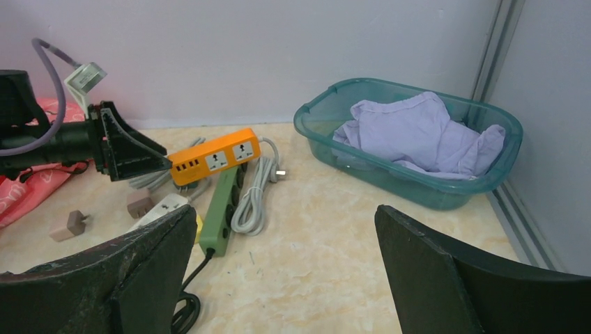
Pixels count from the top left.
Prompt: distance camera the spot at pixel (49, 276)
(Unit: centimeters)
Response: 6.2 cm

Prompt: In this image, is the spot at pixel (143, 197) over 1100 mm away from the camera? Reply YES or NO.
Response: NO

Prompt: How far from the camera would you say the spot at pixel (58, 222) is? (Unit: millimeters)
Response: 521 mm

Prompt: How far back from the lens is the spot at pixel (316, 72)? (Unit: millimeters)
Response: 677 mm

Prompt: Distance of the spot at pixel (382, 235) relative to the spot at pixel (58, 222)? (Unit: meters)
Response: 0.597 m

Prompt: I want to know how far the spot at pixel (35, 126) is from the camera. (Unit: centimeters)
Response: 39.6 cm

